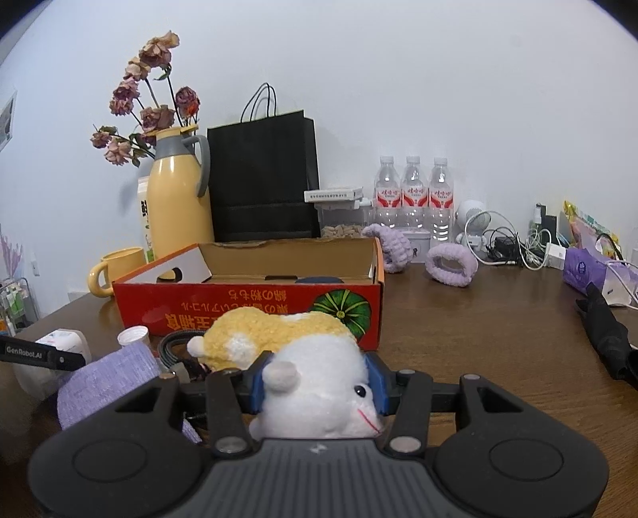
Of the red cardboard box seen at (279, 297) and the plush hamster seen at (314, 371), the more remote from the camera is the red cardboard box.
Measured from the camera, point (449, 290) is 42 cm away.
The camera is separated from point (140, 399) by 7 cm.
